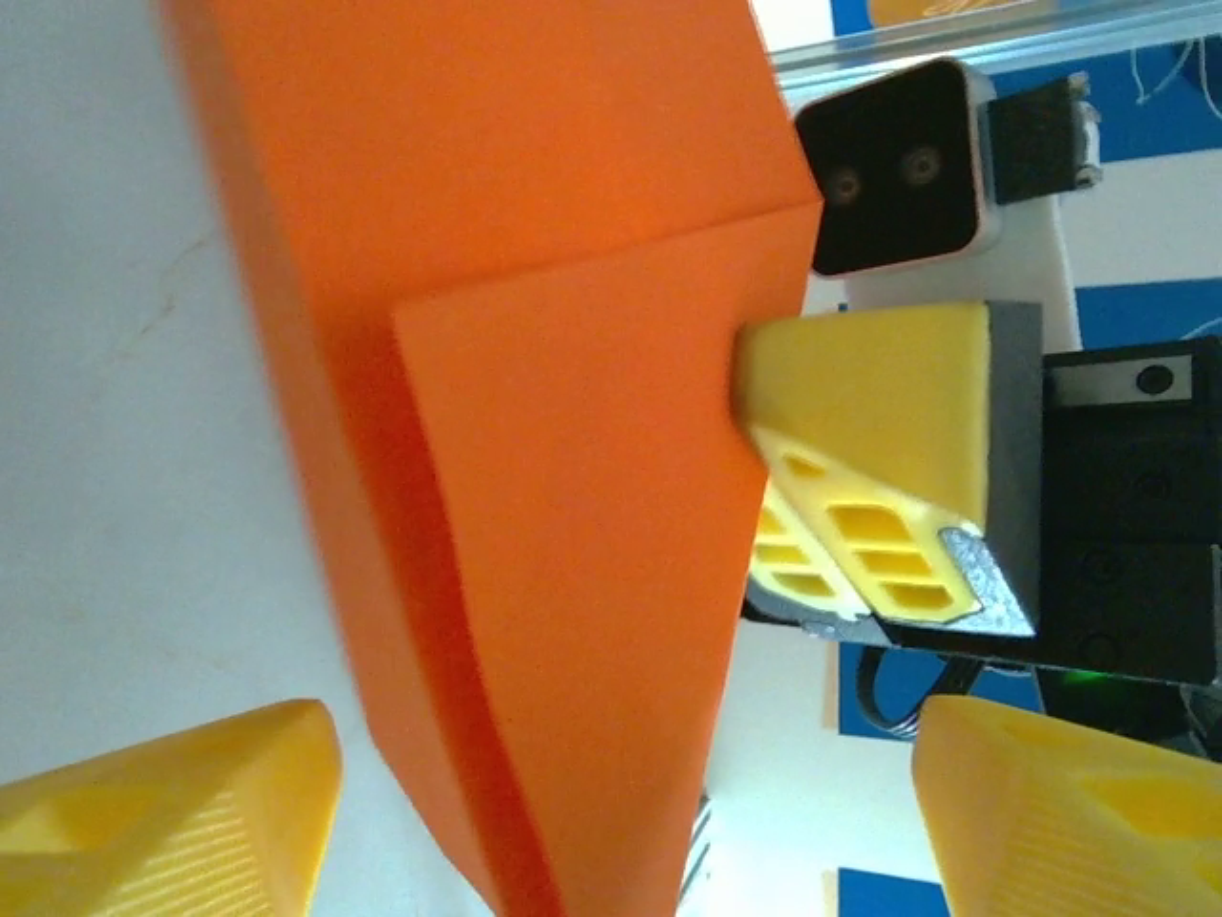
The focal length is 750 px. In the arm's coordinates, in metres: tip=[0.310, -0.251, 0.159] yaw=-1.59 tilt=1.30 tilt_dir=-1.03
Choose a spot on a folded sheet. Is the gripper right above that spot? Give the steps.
Folded sheet: at (554, 478)
Spot straight below the gripper: (624, 737)
Error right in the image ≈ -0.018 m
Error up in the image ≈ 0.032 m
Image right, in the arm's axes = (cos(yaw), sin(yaw)) = (cos(-1.59), sin(-1.59)) = (-0.019, -1.000)
Image up, in the arm's axes = (-sin(yaw), cos(yaw)) = (1.000, -0.019)
Move = error right · image right + error up · image up = -0.018 · (-0.019, -1.000) + 0.032 · (1.000, -0.019) = (0.032, 0.017) m
New position = tip + move = (0.310, -0.251) + (0.032, 0.017) = (0.342, -0.234) m
Length of the move = √(0.032² + 0.017²) = 0.036 m
Lined up (within 0.02 m)? 0.036 ≥ 0.02, so no
